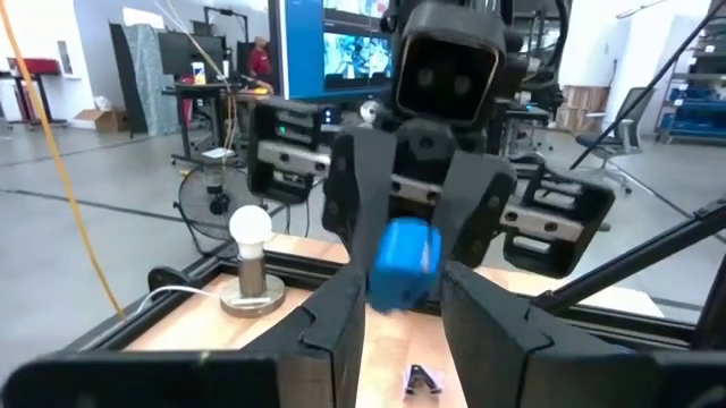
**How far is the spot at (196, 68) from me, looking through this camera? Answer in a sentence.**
The depth is 13.7 ft.

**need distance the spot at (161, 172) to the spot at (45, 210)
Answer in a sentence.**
That's roughly 3.8 ft.

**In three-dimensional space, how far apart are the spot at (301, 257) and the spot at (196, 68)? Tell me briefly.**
Somewhere around 14.1 ft.

